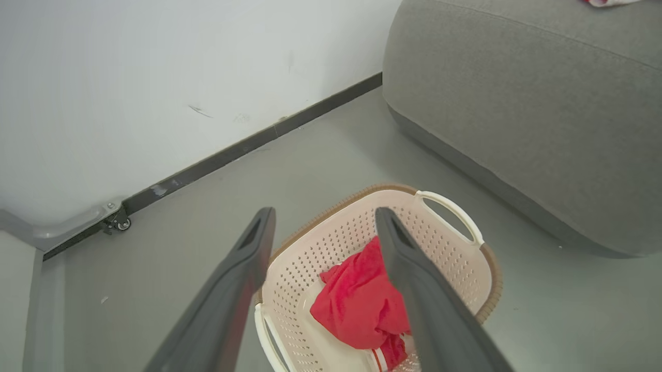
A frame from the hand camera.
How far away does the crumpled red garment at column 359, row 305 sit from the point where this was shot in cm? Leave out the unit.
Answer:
36.7
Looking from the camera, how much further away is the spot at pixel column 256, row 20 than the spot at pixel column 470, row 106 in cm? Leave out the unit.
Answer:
14.5
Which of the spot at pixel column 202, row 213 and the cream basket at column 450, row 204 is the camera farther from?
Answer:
spot at pixel column 202, row 213
